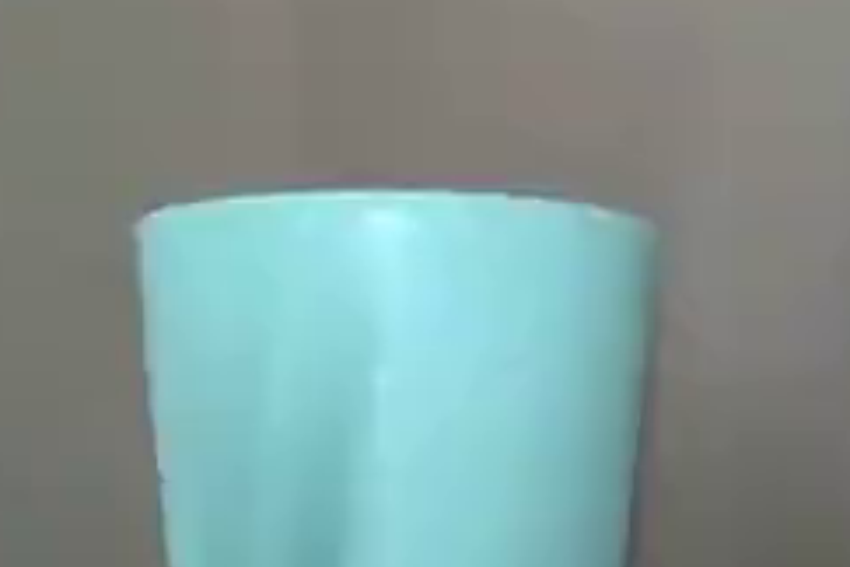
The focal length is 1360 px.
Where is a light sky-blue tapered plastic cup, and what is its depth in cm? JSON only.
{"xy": [390, 376], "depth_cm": 16.9}
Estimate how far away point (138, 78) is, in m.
0.257
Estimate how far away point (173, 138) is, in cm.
25.3
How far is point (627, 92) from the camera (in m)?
0.239
